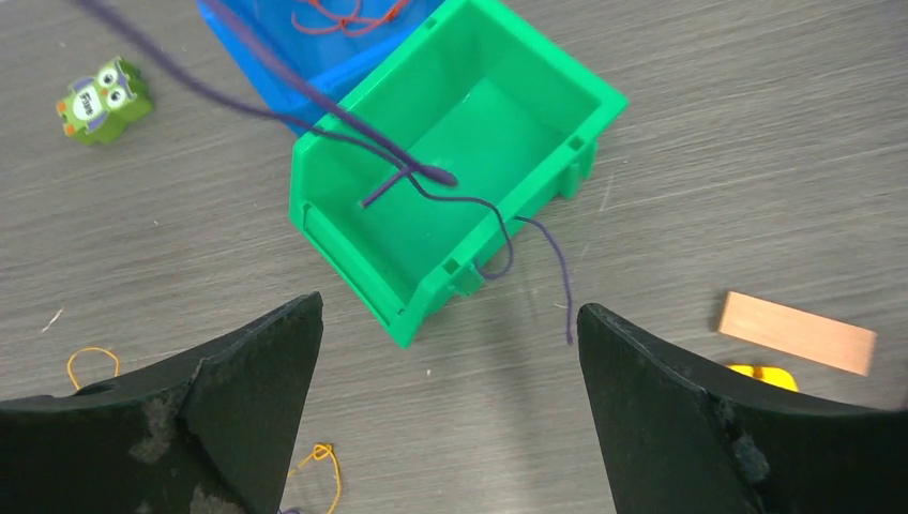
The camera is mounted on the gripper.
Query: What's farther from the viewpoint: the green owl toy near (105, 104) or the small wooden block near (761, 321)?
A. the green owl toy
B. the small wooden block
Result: A
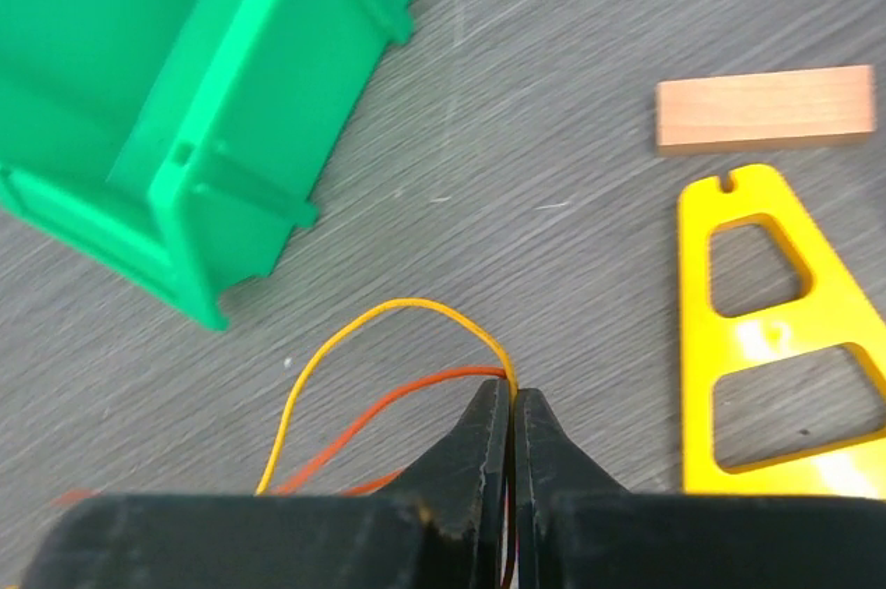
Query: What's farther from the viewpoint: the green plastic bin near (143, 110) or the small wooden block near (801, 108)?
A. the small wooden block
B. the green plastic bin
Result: B
